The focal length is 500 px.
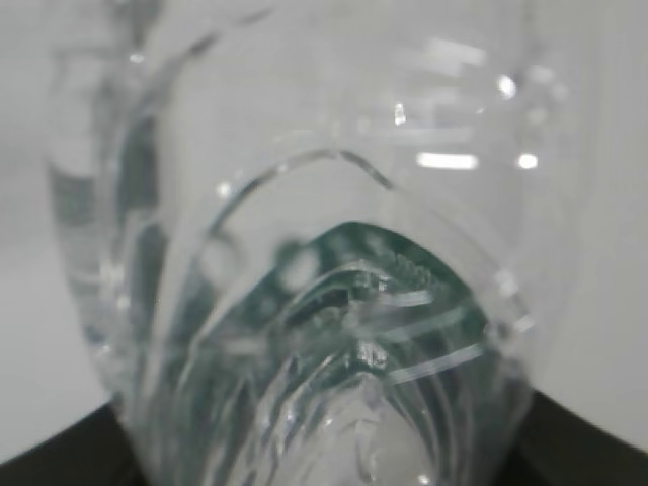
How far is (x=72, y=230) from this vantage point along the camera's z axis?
30.4 cm

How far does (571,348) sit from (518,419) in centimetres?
40.4

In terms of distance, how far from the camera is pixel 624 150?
398 millimetres

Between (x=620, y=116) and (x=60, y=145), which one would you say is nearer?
(x=60, y=145)

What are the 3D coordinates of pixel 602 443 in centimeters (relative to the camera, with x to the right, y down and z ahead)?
(3.7, 2.9, 6.7)

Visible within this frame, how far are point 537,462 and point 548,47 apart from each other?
388mm

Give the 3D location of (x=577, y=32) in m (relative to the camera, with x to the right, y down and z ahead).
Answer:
(0.195, -0.149, 0.389)

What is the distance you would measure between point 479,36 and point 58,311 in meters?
0.351

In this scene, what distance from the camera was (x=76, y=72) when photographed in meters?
0.290

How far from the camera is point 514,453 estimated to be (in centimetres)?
6.6

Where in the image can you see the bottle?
[324,305]

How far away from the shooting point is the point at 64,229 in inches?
11.96

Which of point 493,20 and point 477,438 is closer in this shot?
point 477,438

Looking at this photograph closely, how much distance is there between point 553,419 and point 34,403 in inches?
13.43

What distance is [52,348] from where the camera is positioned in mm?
324

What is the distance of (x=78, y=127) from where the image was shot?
11.64 inches

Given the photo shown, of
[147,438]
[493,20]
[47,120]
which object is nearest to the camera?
[147,438]

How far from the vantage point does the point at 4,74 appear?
0.847 ft
